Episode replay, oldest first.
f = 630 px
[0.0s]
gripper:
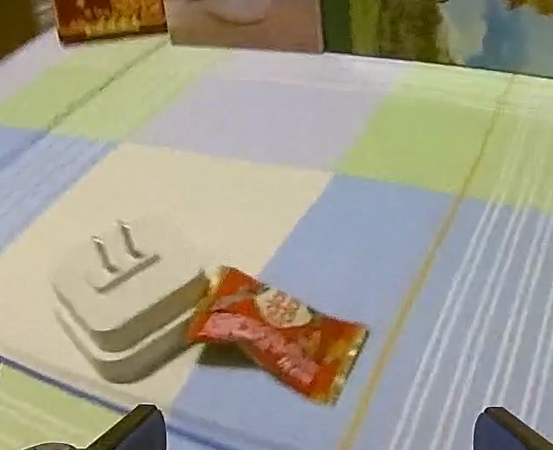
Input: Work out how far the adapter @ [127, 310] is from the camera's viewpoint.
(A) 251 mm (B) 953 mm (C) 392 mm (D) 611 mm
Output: A
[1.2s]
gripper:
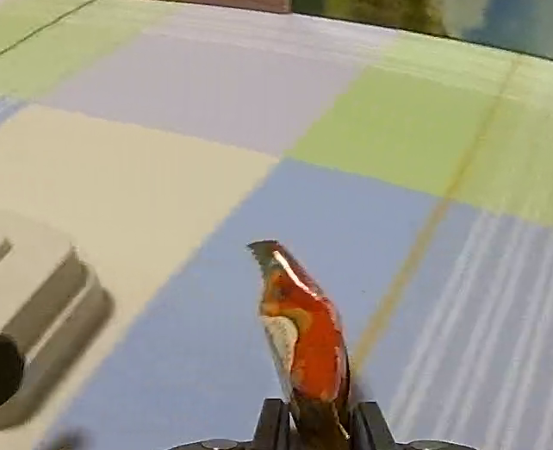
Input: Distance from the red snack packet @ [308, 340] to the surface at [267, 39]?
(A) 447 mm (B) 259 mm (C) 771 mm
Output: B
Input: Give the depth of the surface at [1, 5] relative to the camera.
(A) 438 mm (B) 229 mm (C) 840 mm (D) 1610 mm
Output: A
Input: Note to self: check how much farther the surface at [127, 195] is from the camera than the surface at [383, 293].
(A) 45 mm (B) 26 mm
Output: A
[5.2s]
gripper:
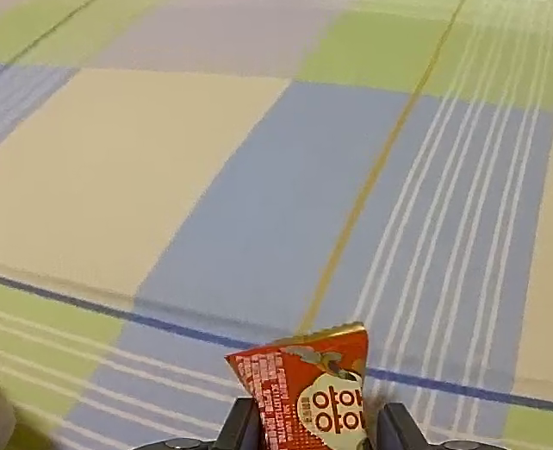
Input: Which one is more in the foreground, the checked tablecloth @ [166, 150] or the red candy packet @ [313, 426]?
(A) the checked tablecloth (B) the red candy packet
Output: B
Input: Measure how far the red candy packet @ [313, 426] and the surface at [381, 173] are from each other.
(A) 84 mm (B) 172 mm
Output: B
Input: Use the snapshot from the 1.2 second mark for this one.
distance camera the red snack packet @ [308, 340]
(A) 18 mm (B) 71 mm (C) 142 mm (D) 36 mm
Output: C
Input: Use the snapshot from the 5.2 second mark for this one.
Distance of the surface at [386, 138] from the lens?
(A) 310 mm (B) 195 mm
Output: A
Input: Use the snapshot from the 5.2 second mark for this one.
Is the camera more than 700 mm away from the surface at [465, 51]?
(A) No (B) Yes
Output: A
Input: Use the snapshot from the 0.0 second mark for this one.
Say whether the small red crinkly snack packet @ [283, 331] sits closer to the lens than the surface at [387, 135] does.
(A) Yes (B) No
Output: A
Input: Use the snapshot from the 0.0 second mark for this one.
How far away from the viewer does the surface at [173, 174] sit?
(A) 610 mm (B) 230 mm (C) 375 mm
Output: C
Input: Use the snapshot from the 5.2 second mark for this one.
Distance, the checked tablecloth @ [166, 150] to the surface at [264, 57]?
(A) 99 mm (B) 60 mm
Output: A
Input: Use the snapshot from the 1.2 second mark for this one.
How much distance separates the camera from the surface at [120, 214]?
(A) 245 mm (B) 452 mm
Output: A
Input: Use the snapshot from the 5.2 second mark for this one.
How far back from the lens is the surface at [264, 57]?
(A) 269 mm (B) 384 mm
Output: B
